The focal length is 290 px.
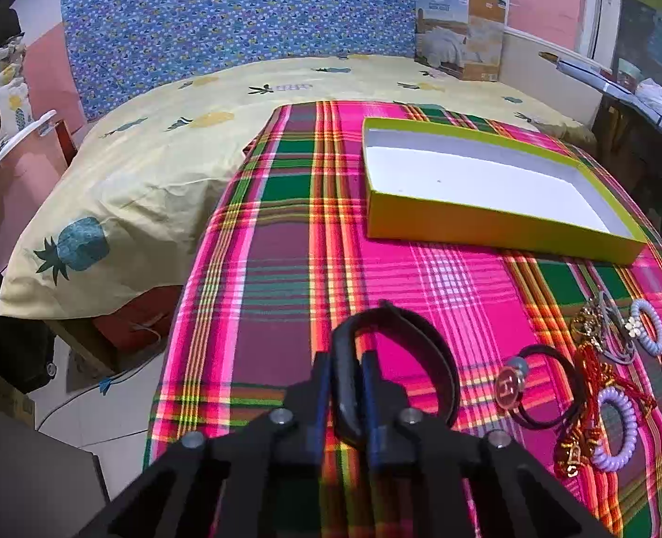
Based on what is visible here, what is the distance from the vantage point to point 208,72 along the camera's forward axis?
0.99 metres

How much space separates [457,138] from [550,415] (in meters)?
0.27

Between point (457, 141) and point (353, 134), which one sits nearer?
point (457, 141)

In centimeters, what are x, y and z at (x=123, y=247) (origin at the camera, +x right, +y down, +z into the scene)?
(-34.1, -4.0, 38.7)

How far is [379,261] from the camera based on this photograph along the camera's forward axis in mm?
169

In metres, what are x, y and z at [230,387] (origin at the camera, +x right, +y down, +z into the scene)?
(-0.045, 0.052, 0.116)

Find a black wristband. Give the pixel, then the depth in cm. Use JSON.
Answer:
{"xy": [395, 338], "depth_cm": 13.5}

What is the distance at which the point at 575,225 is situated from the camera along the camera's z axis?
5.87 inches

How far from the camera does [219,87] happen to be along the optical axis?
818 millimetres

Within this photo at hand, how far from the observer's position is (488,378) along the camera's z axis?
11.8 centimetres

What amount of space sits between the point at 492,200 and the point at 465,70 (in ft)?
4.42

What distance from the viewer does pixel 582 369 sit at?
0.11 metres

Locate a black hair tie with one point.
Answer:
(546, 385)

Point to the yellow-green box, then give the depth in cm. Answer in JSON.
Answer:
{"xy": [489, 225], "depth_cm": 16.2}

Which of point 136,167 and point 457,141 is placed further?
point 136,167

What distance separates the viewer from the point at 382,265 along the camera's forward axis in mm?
166

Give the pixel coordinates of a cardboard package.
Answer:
(461, 33)

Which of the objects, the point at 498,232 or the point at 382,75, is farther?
the point at 382,75

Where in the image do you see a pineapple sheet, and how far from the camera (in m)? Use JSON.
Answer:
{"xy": [160, 150], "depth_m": 0.455}

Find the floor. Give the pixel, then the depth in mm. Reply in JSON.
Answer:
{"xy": [113, 409], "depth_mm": 522}

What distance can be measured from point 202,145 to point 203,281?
418 mm

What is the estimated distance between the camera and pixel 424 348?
0.417 ft

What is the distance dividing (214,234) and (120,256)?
341 millimetres
